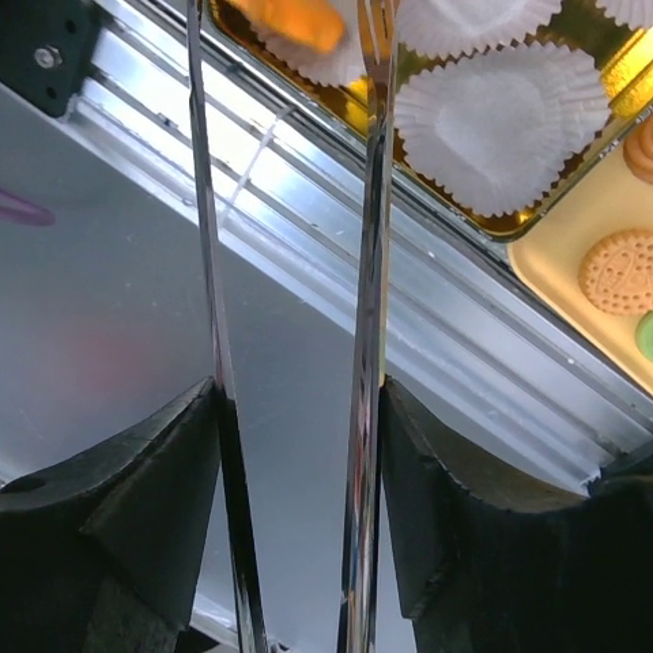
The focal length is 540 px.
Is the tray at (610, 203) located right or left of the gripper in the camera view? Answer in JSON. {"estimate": "right"}
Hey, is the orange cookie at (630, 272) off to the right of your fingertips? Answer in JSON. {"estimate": true}
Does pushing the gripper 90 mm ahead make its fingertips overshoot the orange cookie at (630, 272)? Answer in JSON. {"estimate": false}
